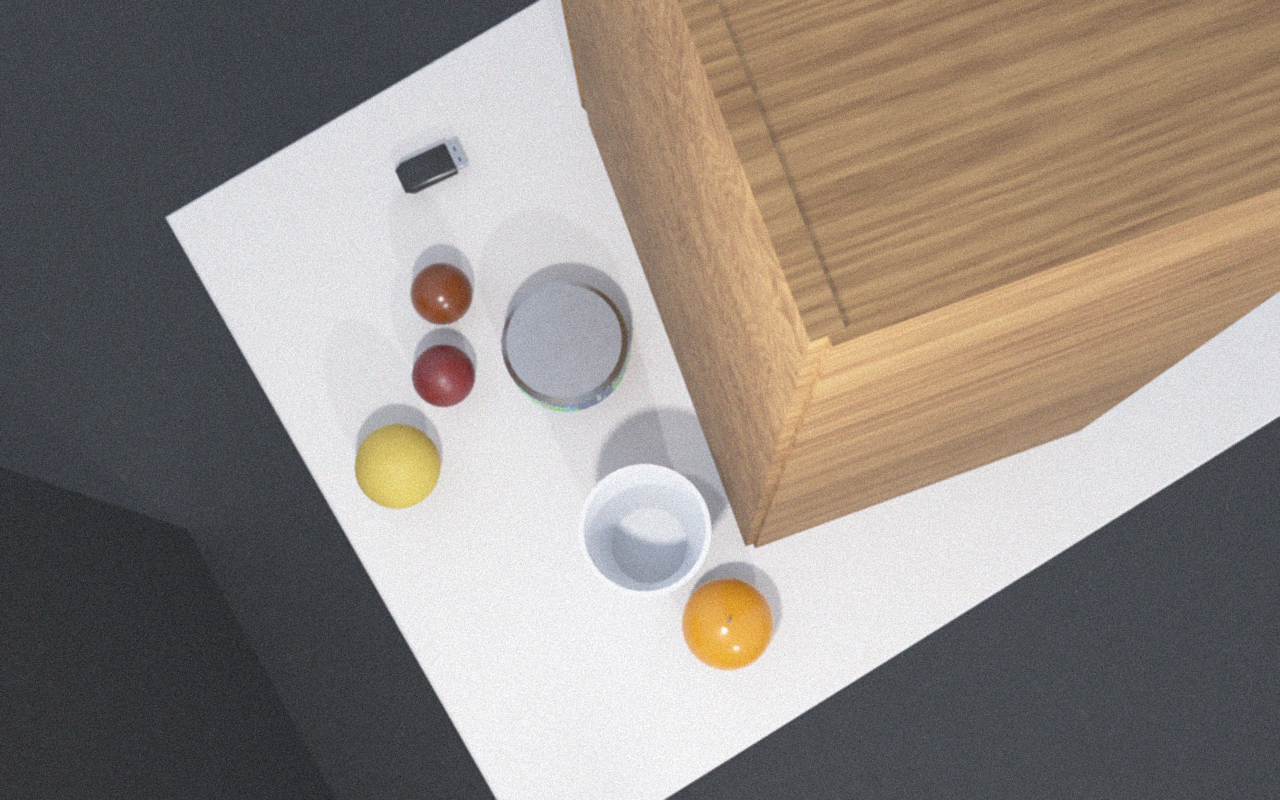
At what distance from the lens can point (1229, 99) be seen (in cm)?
45.9

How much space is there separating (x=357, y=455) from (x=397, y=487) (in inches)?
1.46

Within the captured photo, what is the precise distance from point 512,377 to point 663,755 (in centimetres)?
26.8

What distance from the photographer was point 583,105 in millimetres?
1104

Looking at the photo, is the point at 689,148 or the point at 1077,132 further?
the point at 689,148

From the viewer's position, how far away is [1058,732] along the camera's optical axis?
5.972 feet

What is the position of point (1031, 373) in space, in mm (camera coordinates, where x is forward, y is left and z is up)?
(667, -166, 11)

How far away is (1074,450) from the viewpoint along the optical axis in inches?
41.65

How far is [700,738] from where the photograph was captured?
103.1cm

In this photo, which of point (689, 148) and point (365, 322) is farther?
point (365, 322)

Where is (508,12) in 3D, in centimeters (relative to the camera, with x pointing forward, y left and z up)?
(201.1, 16.8, 49.5)

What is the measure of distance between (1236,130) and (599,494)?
0.566m

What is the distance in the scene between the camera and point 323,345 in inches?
42.91

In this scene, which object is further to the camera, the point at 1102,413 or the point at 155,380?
the point at 155,380

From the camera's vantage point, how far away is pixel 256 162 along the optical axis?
6.513 feet

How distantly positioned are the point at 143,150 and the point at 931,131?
170.7 centimetres

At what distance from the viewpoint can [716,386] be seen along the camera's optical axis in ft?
2.707
